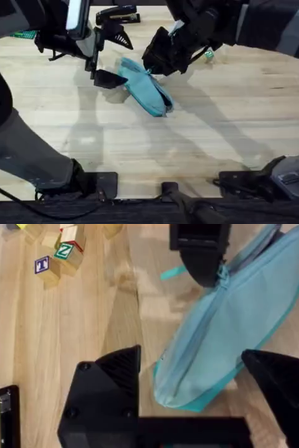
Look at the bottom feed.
Operator: What's the additional depth of point (30,246) compared with point (23,409)? Measure in cm.
Robot: Measured from the camera, point (30,246) sits behind point (23,409) by 10.6 cm.
Operator: Distance of point (152,278) from the lens? Measure in cm.
Robot: The distance between the lens and point (152,278) is 34.9 cm.
Operator: More than 91 cm between the camera and point (145,249)?
Robot: nope
Operator: Roughly how far is point (30,246) from point (152,278) in the actual scene? Measure in cm.
Robot: As the crow flies, point (30,246) to point (152,278) is 27.7 cm.
Operator: How far away does point (59,338) sit from the point where this was shot? Measure in cm.
Robot: The camera sees point (59,338) at a depth of 36.3 cm.
Operator: Where along the depth axis is point (126,307), counting from the camera? Measure in cm.
Robot: The range from the camera to point (126,307) is 34.6 cm.
